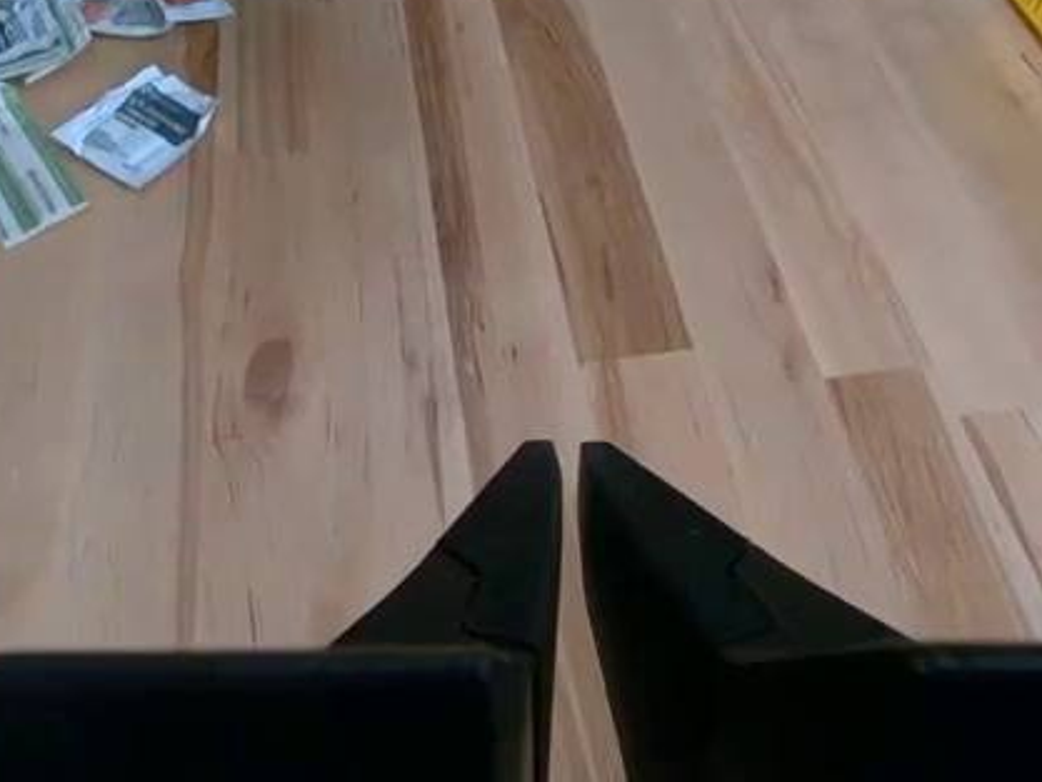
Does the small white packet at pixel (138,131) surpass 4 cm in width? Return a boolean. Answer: True
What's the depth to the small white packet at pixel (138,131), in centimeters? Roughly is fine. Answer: Roughly 34 cm from the viewpoint.
